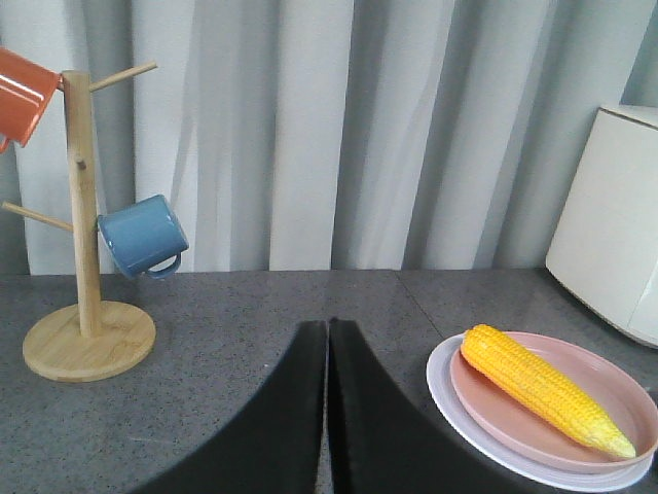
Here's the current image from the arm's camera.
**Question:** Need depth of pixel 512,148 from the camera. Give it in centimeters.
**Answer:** 79.2 centimeters

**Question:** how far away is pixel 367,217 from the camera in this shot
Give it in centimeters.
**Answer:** 76.6 centimeters

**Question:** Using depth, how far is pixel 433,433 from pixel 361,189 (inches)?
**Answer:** 27.1 inches

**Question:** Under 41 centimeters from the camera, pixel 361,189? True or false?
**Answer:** false

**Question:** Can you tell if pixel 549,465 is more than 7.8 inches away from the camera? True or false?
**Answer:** true

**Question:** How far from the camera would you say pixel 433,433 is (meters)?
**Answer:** 0.071 meters

